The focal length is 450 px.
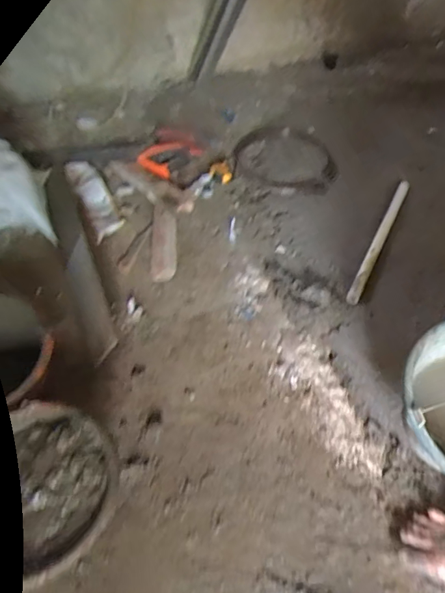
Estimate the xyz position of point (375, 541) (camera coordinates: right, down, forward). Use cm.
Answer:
(24.4, 39.2, 72.2)

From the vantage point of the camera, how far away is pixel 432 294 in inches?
40.55

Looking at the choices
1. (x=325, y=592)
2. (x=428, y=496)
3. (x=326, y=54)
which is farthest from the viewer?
(x=326, y=54)

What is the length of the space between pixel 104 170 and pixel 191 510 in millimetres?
902

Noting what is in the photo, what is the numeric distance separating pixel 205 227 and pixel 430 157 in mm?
716

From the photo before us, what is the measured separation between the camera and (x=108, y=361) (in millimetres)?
873

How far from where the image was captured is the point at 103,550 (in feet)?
2.244

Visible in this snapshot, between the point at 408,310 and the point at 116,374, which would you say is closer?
the point at 116,374

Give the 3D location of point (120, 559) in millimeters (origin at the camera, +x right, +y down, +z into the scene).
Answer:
(-153, 397, 681)

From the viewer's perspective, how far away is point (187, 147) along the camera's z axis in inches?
47.45

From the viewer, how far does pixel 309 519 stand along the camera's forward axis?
0.743m

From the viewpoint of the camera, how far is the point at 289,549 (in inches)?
28.03

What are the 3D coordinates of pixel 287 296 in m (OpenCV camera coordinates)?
(0.145, -0.001, 1.002)

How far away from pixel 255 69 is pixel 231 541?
140.0 centimetres

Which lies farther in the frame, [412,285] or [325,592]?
[412,285]

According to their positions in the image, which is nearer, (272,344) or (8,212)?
(272,344)

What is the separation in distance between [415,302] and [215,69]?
0.859 meters

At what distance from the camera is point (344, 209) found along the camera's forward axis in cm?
120.4

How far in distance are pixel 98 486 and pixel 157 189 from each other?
730 millimetres

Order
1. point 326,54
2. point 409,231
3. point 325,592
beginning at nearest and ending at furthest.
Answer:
point 325,592 → point 409,231 → point 326,54

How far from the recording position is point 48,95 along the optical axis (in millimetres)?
1409

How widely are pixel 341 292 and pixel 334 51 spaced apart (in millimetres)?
1055

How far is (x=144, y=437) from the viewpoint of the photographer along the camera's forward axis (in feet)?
2.586
